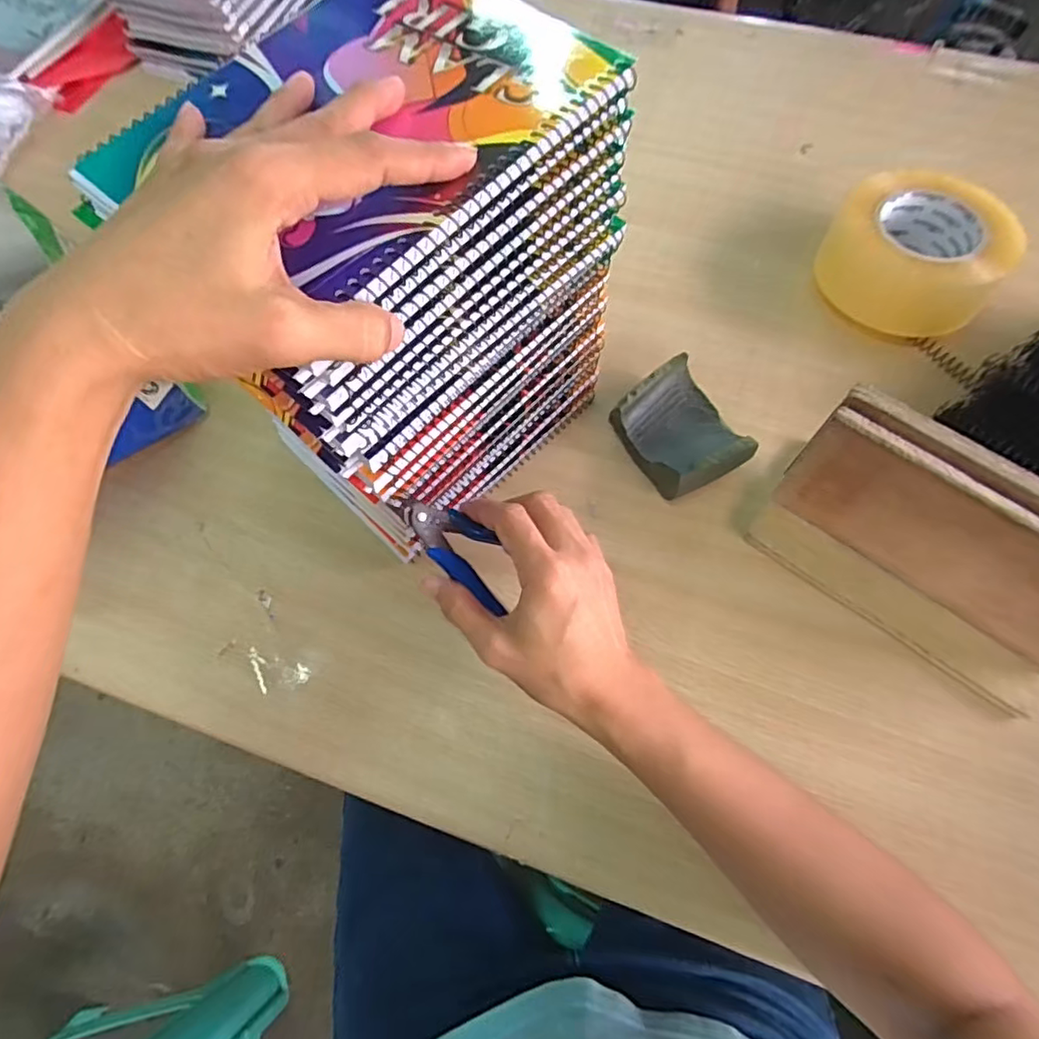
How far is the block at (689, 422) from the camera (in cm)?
42.3
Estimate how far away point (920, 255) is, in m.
0.432
